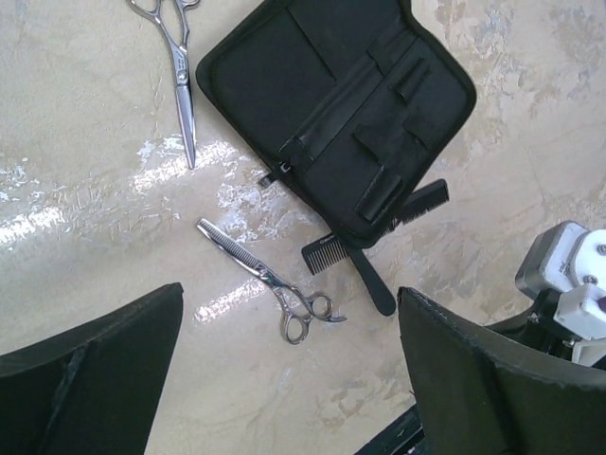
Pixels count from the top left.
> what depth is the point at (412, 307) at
about 12.6 cm
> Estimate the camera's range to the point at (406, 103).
about 36.6 cm
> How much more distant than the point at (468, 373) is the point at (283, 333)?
about 25.3 cm
